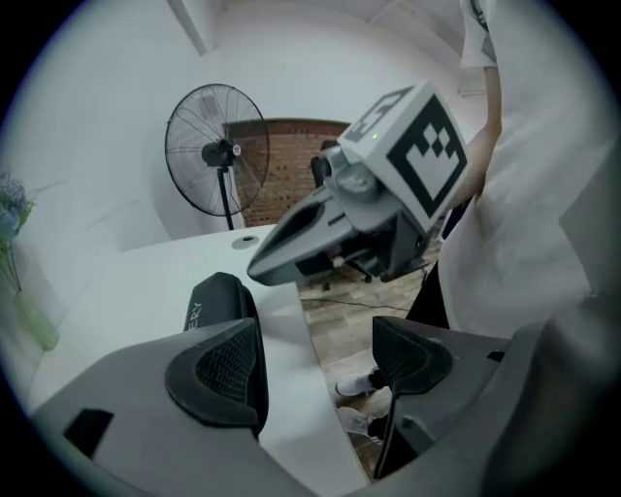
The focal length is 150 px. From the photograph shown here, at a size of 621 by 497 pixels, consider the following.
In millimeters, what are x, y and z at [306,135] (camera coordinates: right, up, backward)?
(-94, 1252, -1402)

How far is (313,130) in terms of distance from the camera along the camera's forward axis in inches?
54.57

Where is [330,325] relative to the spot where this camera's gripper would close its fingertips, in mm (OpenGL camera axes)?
(97, -464, -789)

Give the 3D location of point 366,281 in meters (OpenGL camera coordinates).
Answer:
(0.448, -0.291, -1.216)

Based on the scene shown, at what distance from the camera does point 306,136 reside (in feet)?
4.616

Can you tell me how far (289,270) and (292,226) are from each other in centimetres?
4.9

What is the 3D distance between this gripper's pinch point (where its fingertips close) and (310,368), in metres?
0.066

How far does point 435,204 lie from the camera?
0.269 feet

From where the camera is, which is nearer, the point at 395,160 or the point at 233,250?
the point at 395,160

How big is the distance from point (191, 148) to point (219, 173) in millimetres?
234

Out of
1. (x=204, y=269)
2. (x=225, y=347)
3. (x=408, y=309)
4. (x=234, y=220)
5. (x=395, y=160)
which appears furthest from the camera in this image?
(x=234, y=220)

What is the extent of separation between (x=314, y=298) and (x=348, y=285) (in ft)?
1.019

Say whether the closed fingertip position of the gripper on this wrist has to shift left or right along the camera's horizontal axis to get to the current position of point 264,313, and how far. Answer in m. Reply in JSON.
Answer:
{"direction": "left", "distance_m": 0.072}

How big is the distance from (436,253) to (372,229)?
2.131 m

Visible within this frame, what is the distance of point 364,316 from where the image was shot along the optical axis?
3.081 ft

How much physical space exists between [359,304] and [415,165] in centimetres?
111.3

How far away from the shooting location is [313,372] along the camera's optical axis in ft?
0.378

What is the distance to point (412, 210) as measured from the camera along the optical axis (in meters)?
0.080

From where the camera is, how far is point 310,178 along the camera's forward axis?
1.665m

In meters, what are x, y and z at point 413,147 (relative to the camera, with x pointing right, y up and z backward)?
(0.055, 0.056, -0.062)

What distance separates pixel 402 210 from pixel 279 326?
0.168 m

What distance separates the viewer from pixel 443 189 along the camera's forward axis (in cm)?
7.9

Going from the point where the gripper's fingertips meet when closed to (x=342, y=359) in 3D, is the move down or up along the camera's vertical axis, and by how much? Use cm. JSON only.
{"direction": "down", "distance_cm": 58.7}

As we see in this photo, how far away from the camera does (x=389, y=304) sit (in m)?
1.010

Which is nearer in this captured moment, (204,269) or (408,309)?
(204,269)

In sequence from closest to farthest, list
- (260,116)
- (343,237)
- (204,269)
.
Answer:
(343,237) → (204,269) → (260,116)
